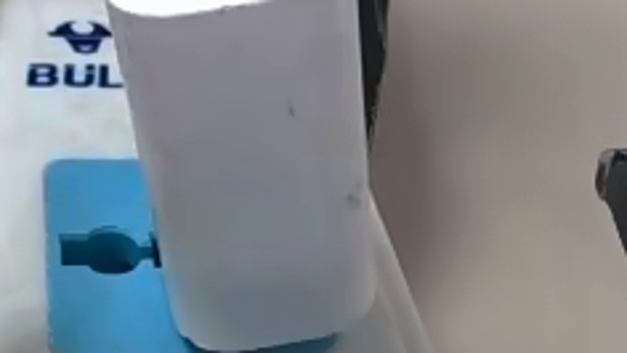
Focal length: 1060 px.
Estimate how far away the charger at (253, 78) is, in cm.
10.3
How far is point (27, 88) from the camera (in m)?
0.154
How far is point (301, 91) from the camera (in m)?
0.102
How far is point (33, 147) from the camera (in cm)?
14.5
